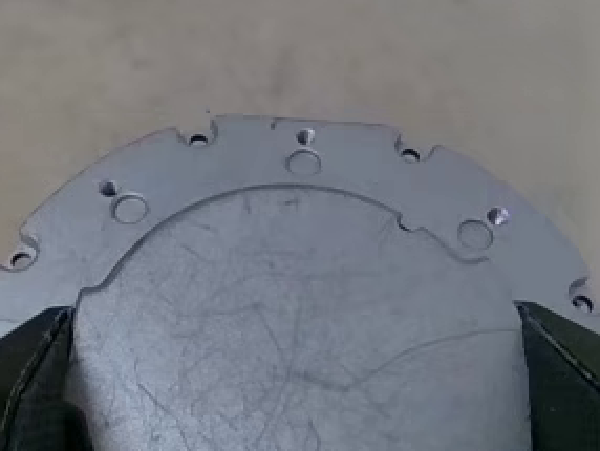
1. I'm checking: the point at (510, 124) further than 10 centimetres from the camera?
Yes.
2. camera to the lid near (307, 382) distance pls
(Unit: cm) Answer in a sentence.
From the viewpoint of this photo, the lid near (307, 382) is 9.6 centimetres away.
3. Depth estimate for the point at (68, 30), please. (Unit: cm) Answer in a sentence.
The camera sees the point at (68, 30) at a depth of 18.0 centimetres.
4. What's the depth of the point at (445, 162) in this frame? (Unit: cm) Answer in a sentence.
The camera's distance to the point at (445, 162) comes out to 11.7 centimetres.
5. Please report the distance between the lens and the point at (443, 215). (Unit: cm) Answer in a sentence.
Measured from the camera, the point at (443, 215) is 11.1 centimetres away.
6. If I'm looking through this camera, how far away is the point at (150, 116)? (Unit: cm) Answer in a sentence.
In camera coordinates, the point at (150, 116) has a depth of 17.0 centimetres.
